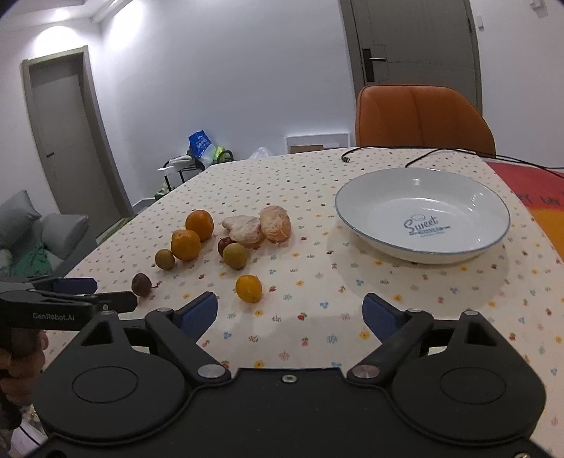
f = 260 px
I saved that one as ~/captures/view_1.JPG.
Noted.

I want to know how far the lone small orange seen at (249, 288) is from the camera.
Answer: The lone small orange seen at (249, 288) sits about 9.0 in away.
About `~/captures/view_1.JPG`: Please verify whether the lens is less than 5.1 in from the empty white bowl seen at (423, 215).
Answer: No.
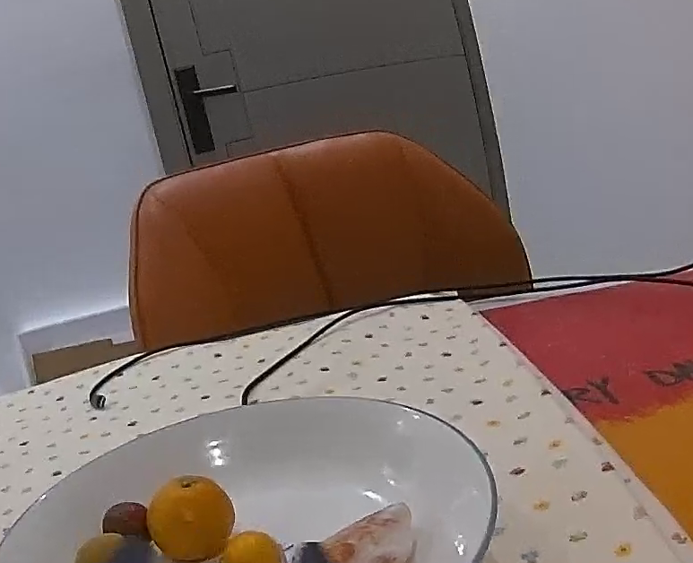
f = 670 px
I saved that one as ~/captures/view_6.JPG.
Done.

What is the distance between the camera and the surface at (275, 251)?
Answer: The surface at (275, 251) sits about 30.4 in away.
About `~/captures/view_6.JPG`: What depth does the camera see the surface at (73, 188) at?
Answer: Roughly 67.3 in from the viewpoint.
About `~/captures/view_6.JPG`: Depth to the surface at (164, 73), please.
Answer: Its depth is about 66.2 in.
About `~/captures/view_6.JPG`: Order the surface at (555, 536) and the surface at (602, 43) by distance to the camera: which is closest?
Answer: The surface at (555, 536) is closer.
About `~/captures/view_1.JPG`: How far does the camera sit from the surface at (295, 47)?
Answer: Close to 58.2 in.
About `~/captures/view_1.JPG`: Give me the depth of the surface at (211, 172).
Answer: Close to 26.2 in.
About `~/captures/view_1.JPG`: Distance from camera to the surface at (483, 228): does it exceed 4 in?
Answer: Yes.
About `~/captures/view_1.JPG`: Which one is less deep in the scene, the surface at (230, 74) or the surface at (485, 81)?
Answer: It's the surface at (485, 81).
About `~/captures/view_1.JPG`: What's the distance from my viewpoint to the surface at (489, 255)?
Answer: Estimated at 8.9 in.
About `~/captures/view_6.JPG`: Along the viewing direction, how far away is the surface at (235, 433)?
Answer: Depth: 13.4 in.
